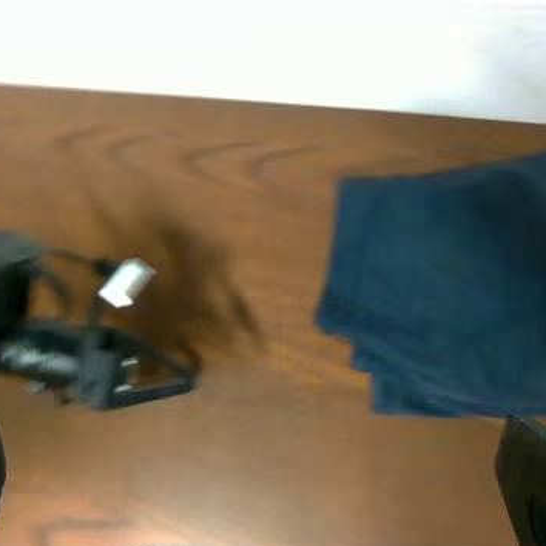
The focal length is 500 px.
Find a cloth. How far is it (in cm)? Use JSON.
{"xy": [465, 303], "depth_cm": 47.6}
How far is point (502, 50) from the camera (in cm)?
50.7
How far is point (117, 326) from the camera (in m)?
0.596
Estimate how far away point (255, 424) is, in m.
0.519
